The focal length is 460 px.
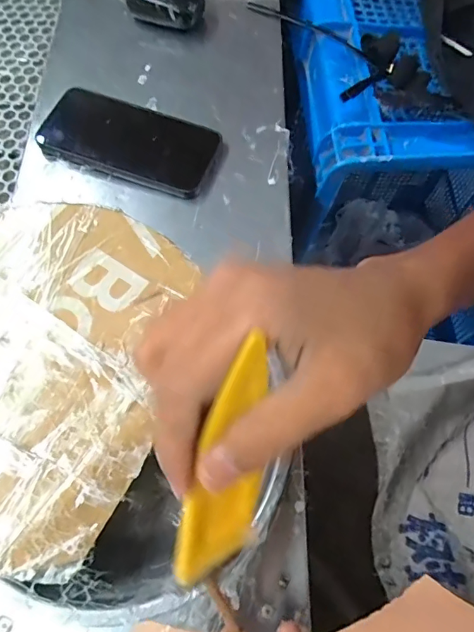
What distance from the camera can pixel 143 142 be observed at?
41.9 centimetres

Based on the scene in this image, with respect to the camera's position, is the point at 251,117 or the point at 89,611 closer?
the point at 89,611

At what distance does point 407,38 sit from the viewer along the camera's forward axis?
518mm

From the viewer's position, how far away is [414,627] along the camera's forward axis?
0.22 meters

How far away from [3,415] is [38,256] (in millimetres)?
107

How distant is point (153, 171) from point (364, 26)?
310 millimetres

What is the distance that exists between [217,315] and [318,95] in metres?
0.43

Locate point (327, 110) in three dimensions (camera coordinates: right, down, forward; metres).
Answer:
(0.096, -0.218, 0.485)

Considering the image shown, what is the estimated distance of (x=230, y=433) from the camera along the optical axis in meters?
0.17

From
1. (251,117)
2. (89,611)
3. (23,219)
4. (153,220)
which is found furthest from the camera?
(251,117)

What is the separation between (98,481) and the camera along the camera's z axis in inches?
10.02

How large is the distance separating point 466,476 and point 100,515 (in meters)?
0.23

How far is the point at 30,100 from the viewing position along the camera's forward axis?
19.02 inches

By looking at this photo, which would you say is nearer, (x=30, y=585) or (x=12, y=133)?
(x=30, y=585)

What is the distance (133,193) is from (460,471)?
1.104ft

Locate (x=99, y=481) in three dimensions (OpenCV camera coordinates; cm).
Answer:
(-7.7, 9.2, 25.5)

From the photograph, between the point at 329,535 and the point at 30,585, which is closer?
the point at 30,585

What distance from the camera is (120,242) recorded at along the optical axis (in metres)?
0.32

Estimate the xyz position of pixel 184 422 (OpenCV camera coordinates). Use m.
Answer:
(-0.019, 0.038, 0.161)

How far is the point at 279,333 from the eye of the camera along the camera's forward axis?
159 mm

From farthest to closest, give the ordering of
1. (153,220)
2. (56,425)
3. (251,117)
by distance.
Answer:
(251,117), (153,220), (56,425)

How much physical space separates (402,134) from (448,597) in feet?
1.30

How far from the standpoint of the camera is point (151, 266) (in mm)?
308
